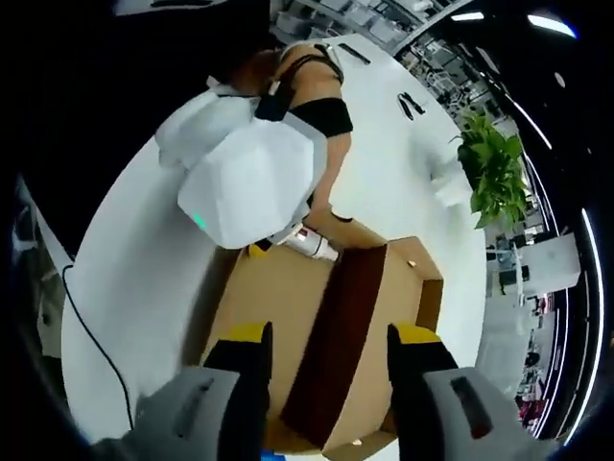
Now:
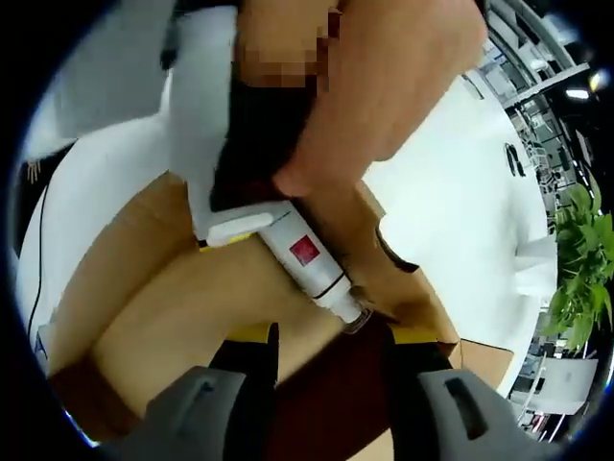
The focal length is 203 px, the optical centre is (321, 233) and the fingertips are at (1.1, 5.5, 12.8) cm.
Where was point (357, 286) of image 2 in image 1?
[330, 240]
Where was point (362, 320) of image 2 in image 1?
[341, 254]
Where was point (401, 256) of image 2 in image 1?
[344, 214]
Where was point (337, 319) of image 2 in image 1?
[328, 260]
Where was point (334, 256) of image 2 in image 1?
[314, 230]
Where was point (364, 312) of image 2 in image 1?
[339, 251]
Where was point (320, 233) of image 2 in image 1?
[304, 221]
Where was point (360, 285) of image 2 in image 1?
[331, 239]
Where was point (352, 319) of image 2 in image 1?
[335, 257]
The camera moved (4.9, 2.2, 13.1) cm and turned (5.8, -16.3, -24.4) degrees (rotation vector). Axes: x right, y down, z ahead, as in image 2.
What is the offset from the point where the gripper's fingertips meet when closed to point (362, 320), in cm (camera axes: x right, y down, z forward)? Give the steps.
Same point in image 1: (341, 254)
Lens distortion: too large to triangulate
Depth ≈ 15.8 cm
Right of the camera ≈ 3.4 cm
Down from the camera ≈ 7.3 cm
Offset = (right, down, depth) - fingertips = (3.4, 7.3, 15.8) - (1.1, 5.5, 12.8) = (2.3, 1.8, 3.0) cm
Would closing now pinch that exact spot? no
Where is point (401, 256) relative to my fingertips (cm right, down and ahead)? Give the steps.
Same point in image 1: (344, 214)
Lens distortion: small
Without the rotation = (344, 214) rotated by (-5.8, 16.3, 24.4) degrees = (406, 258)
Shift in x = 406 - 401 = 5 px, too small to triangulate
Depth ≈ 19.0 cm
Right of the camera ≈ 8.0 cm
Down from the camera ≈ 2.3 cm
Offset = (right, down, depth) - fingertips = (8.0, 2.3, 19.0) - (1.1, 5.5, 12.8) = (6.9, -3.2, 6.2) cm
Would closing now pinch that exact spot? no
